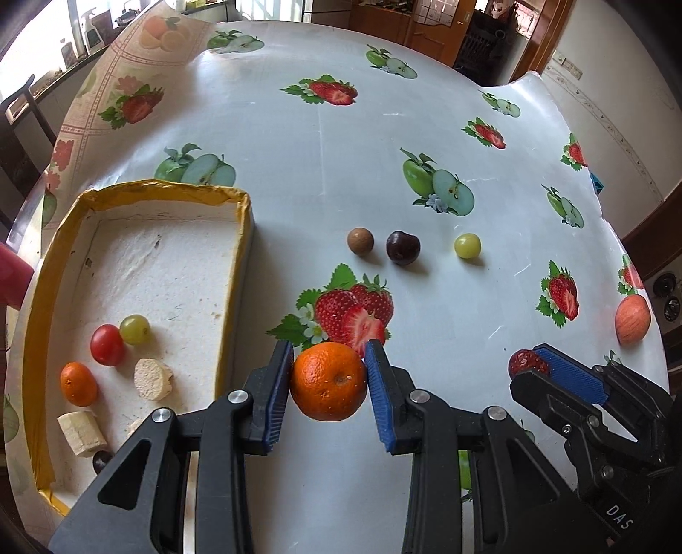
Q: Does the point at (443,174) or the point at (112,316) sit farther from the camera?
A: the point at (443,174)
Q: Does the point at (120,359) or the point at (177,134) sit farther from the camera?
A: the point at (177,134)
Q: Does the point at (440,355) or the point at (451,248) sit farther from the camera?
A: the point at (451,248)
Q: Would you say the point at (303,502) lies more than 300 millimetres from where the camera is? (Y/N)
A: N
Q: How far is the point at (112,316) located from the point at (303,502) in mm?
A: approximately 210 millimetres
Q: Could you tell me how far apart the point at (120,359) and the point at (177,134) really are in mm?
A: approximately 234 millimetres
